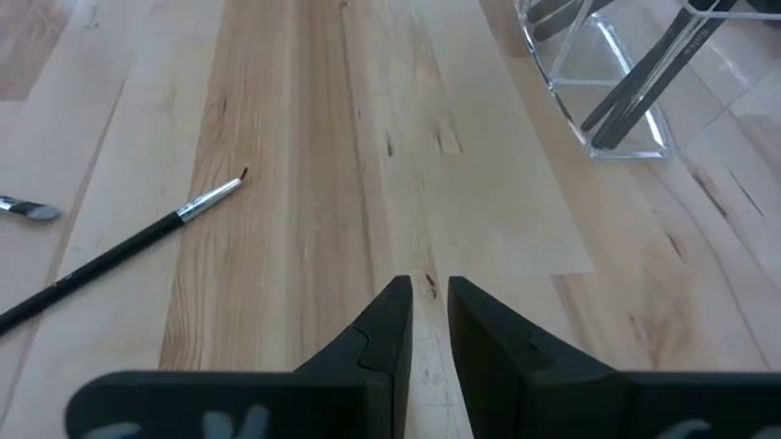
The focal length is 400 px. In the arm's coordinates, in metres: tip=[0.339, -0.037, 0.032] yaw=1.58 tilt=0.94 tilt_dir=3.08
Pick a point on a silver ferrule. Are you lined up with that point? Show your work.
Silver ferrule: at (208, 200)
Spot straight below the gripper: (406, 342)
Error right in the image ≈ -0.086 m
Error up in the image ≈ 0.059 m
Image right, in the arm's axes = (cos(yaw), sin(yaw)) = (cos(1.58), sin(1.58)) = (-0.009, 1.000)
Image up, in the arm's axes = (-sin(yaw), cos(yaw)) = (-1.000, -0.009)
Move = error right * image right + error up * image up = -0.086 * (-0.009, 1.000) + 0.059 * (-1.000, -0.009) = (-0.058, -0.087) m
Goal = tip + move = (0.339, -0.037) + (-0.058, -0.087) = (0.281, -0.124) m
Length of the move = sqrt((-0.058)^2 + (-0.087)^2) = 0.105 m
Lined up (within 0.02 m)? 0.105 >= 0.02, so no
